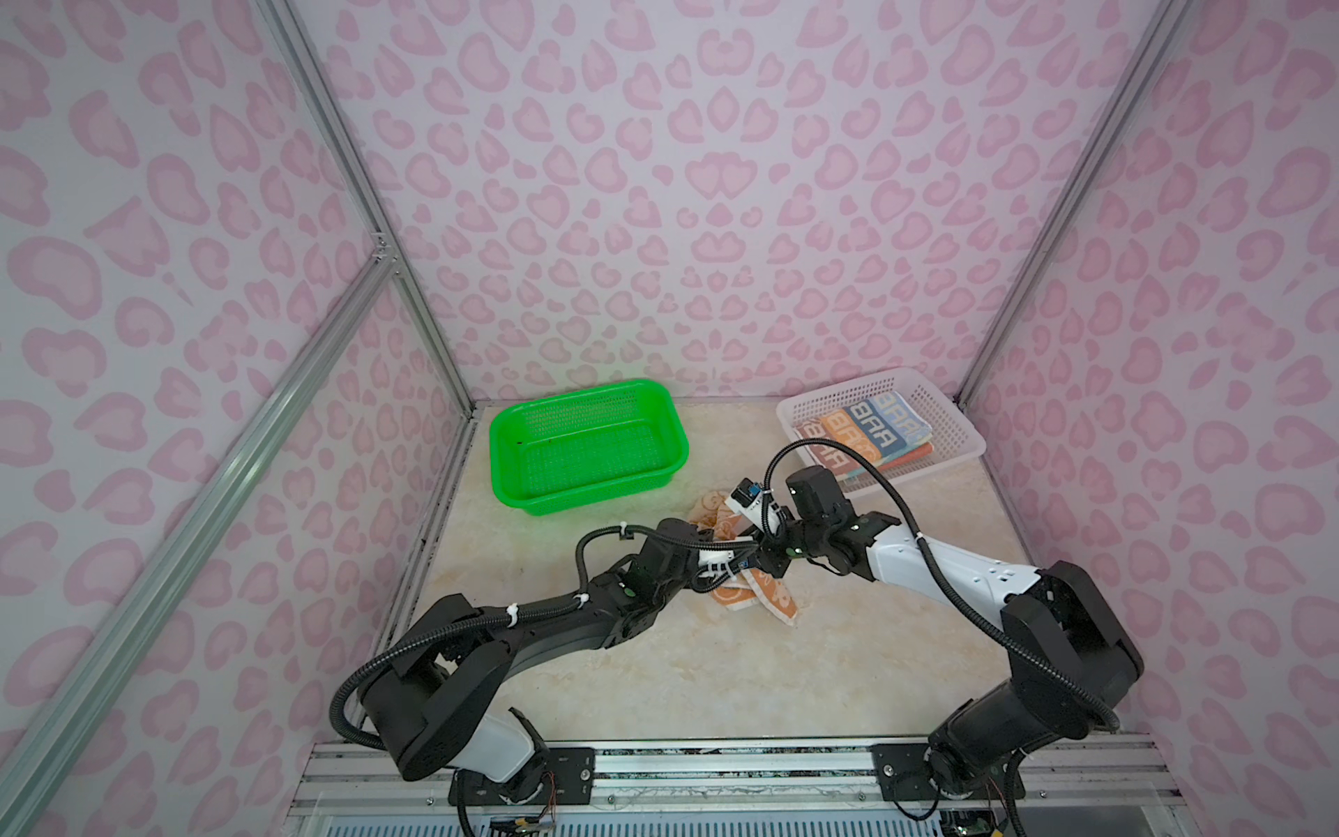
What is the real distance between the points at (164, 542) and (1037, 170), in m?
1.31
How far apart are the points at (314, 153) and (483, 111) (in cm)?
25.9
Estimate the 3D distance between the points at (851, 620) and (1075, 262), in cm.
73.9
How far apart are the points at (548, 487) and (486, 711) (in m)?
0.65
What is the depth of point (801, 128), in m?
0.84
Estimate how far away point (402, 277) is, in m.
0.98
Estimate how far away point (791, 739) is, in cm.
78.5
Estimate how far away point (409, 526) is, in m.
1.05
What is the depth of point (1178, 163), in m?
0.73
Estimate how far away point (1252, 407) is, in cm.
65.3
